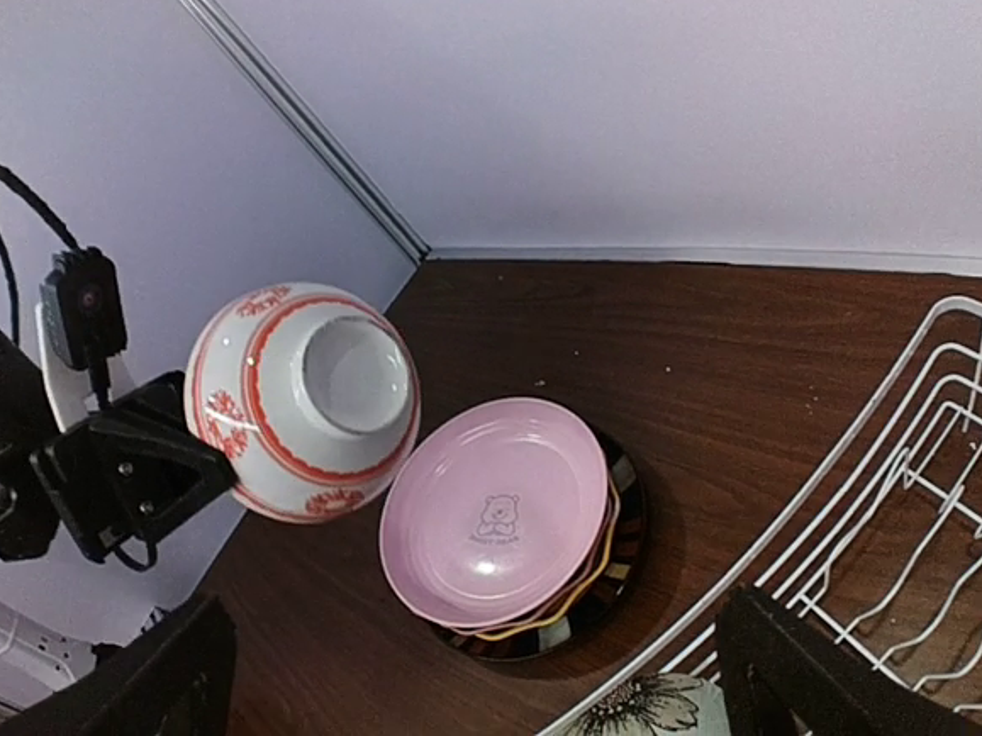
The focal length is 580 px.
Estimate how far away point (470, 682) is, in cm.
40.7
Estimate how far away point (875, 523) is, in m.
0.308
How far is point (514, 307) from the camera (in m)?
0.703
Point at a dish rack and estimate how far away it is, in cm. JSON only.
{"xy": [879, 553], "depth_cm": 29.4}
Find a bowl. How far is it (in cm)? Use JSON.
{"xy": [299, 379], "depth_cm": 20.6}
